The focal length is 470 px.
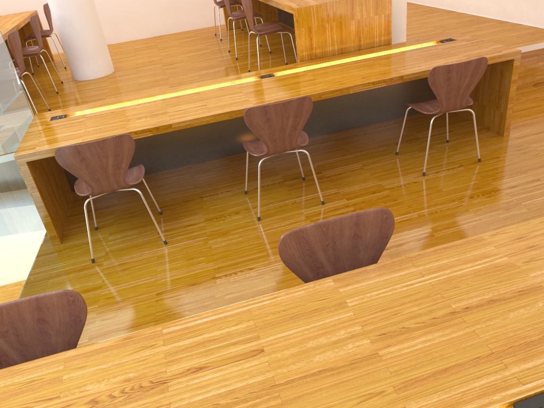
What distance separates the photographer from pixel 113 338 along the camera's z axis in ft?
4.16

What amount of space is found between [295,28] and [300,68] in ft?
1.02

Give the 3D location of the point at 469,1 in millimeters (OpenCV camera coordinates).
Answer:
(2232, -2285, 5313)

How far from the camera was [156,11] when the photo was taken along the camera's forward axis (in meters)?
6.44

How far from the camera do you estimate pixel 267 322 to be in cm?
125

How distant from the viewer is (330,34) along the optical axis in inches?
138

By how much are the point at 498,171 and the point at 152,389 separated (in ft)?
8.58

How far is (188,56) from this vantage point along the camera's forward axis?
5.21 metres

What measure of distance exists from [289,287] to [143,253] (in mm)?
916

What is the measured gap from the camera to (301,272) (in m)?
1.50

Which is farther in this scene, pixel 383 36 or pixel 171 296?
pixel 383 36

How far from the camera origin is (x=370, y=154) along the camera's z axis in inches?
134

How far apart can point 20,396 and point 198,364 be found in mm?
433

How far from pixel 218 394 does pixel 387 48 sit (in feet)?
10.3

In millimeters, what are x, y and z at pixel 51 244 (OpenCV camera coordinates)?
(-1349, 245, 2879)

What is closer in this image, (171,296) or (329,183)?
(171,296)

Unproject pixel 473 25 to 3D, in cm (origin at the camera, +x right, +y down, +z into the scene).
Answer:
(208, -185, 486)

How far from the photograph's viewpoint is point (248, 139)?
3660mm

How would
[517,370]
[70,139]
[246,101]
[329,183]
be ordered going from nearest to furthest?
[517,370], [70,139], [246,101], [329,183]

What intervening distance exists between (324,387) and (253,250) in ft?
5.04

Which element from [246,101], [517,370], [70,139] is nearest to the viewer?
[517,370]

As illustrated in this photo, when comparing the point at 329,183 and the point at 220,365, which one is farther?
the point at 329,183

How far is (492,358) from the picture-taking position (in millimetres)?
1066
